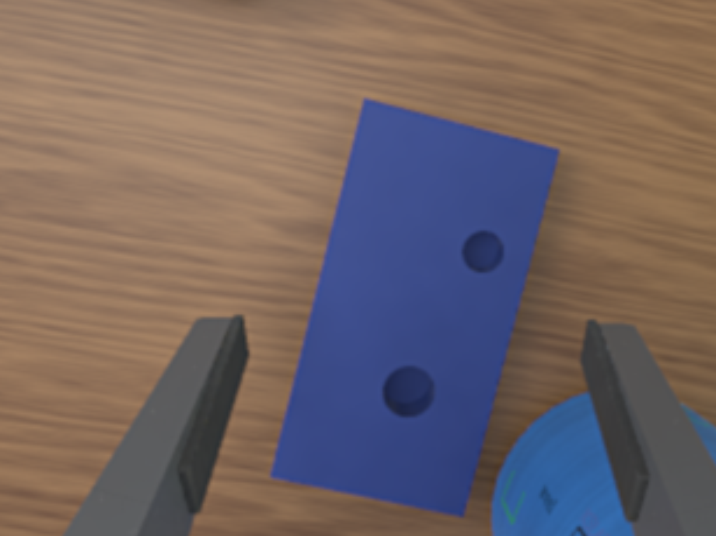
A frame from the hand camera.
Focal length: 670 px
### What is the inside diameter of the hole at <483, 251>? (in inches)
0.4 inches

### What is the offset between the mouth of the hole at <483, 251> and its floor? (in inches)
0.3 inches

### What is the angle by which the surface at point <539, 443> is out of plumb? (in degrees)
0°

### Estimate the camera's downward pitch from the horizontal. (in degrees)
81°

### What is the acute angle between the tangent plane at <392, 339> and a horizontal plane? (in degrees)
0°

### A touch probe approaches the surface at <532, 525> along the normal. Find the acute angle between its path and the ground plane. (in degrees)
0°

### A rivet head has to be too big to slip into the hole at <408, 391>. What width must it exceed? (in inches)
0.6 inches

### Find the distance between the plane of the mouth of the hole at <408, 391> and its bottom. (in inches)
0.4 inches

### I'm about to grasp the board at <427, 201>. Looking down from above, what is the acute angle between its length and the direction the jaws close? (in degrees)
76°

